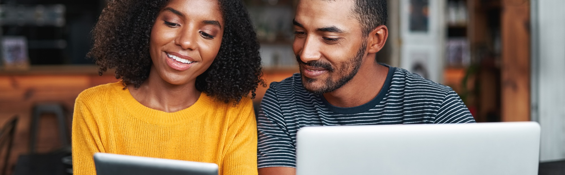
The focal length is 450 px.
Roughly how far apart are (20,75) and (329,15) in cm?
282

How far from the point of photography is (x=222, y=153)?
4.20ft

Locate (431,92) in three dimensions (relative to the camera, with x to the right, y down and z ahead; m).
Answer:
(0.42, 0.01, 1.25)

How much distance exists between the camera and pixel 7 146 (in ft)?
9.91

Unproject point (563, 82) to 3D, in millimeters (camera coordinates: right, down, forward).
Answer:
(1322, -21, 2096)

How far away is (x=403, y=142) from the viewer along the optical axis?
30.1 inches

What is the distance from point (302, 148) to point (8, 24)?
221 inches

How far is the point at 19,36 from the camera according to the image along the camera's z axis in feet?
17.8

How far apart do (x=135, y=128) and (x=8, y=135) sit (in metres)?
1.65

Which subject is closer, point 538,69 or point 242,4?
point 242,4

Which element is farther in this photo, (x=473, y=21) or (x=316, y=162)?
(x=473, y=21)

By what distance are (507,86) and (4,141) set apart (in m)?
2.81

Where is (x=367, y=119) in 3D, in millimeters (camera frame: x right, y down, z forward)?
(245, 93, 1277)

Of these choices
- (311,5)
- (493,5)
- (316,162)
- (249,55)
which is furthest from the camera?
(493,5)

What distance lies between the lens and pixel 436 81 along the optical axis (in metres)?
2.98

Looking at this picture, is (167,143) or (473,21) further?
(473,21)

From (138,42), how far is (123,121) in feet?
0.82

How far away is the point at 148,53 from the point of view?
1.35m

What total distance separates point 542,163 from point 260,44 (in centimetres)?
98

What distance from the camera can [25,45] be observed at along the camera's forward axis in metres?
5.45

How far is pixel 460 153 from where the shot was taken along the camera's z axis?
780mm

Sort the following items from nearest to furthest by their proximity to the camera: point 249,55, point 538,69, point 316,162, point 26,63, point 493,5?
point 316,162 < point 249,55 < point 538,69 < point 493,5 < point 26,63

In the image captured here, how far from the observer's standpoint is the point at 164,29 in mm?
1224
